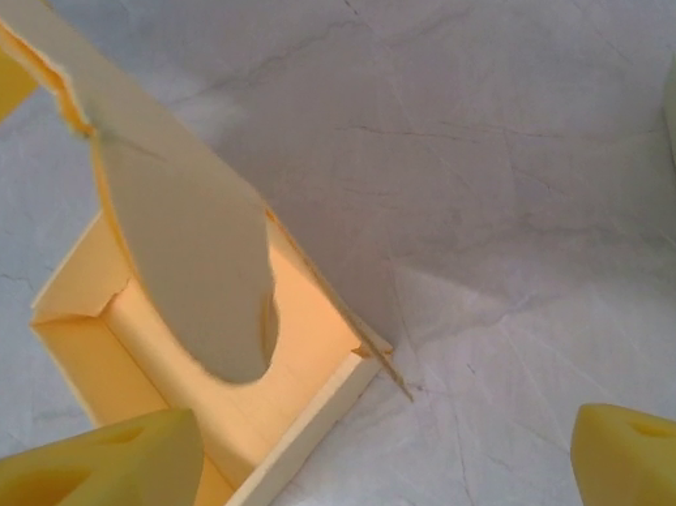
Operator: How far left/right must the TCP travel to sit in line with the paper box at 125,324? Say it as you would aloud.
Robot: left: six inches
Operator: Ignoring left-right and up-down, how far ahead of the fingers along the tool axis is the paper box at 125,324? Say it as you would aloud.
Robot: six inches
